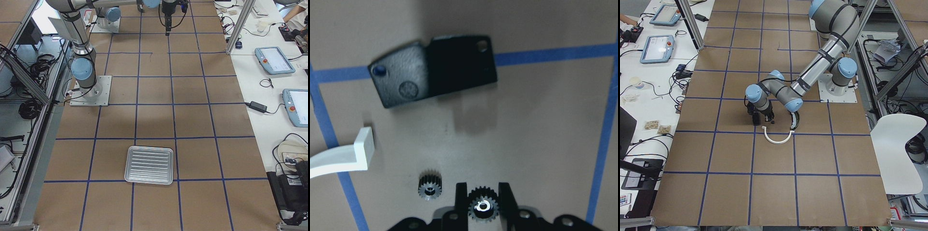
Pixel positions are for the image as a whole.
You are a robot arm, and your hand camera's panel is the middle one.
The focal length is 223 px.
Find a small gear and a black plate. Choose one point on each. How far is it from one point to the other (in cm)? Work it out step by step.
Small gear: pixel (482, 208), depth ≈ 15.6 cm
Black plate: pixel (434, 70), depth ≈ 15.7 cm
Difference across the image ≈ 10.3 cm
Depth difference = 15.7 - 15.6 = 0.1 cm
Straight-line distance = √(difference across the image² + depth difference²) = √(10.3² + 0.1²) = 10.3 cm
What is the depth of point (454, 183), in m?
0.21
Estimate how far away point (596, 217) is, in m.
0.25
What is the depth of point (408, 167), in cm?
19.8
